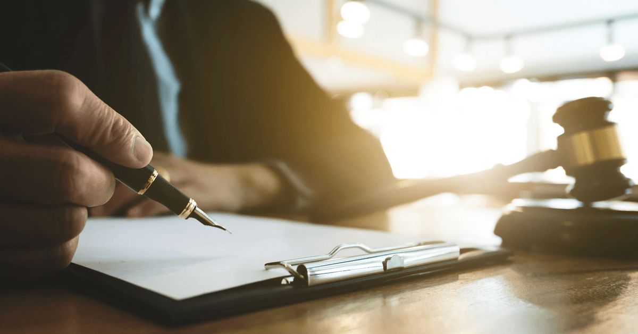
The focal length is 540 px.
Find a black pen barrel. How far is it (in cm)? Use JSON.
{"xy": [143, 182], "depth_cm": 28.4}
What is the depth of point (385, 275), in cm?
27.3
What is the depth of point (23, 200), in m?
0.275
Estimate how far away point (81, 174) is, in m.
0.270
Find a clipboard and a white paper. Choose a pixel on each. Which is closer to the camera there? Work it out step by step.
Clipboard: pixel (286, 282), depth: about 25.3 cm
White paper: pixel (208, 249), depth: about 32.6 cm
Depths: 25.3 < 32.6
Closer to the camera: clipboard
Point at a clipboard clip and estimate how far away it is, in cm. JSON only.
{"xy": [366, 262], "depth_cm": 26.8}
